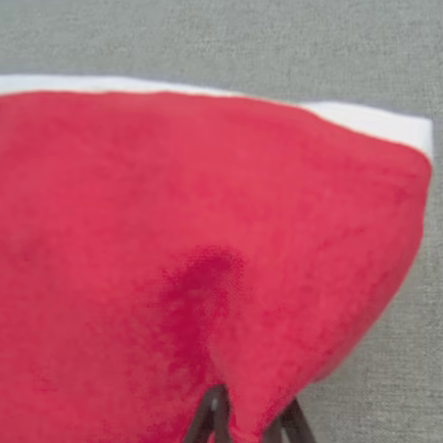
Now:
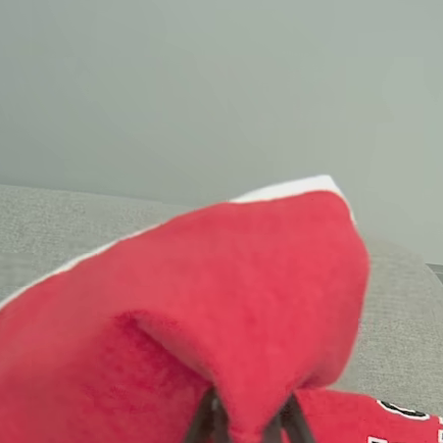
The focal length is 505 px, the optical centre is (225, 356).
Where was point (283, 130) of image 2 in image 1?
out of view
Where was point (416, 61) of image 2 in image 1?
out of view
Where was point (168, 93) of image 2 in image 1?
out of view
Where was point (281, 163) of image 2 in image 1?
out of view
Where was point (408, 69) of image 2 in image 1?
out of view
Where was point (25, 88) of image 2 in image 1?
out of view
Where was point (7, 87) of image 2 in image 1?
out of view
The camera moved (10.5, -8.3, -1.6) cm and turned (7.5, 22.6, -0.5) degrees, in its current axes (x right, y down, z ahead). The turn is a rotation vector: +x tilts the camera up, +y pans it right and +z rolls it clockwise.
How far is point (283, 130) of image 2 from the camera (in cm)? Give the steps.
Same point in image 1: out of view, so can't triangulate
Depth by eye ~ 58.1 cm
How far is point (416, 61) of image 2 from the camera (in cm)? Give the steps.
Same point in image 1: out of view, so can't triangulate
Depth by eye ~ 51.8 cm
